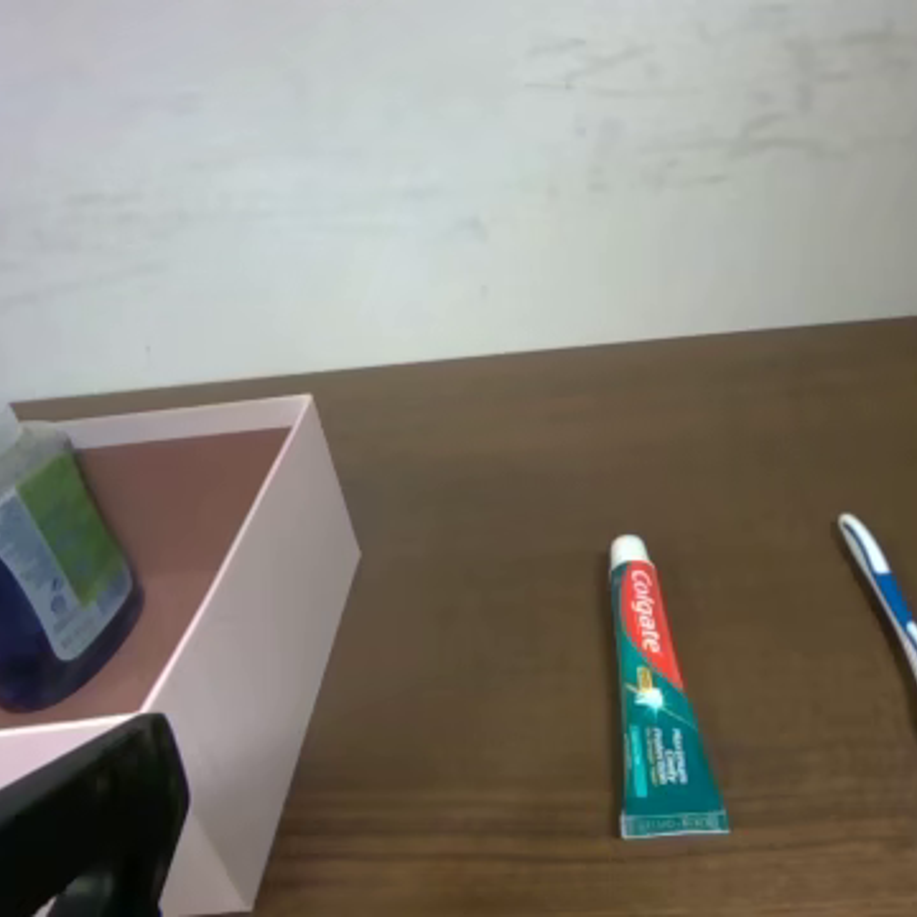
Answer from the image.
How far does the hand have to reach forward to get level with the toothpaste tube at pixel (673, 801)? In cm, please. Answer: The toothpaste tube at pixel (673, 801) is 12.8 cm ahead.
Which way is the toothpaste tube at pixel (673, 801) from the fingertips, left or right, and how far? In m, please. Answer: About 0.031 m to the right, I think.
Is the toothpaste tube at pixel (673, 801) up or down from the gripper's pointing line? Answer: In the tool frame, pointing straight at the toothpaste tube at pixel (673, 801) requires the gripper to move down.
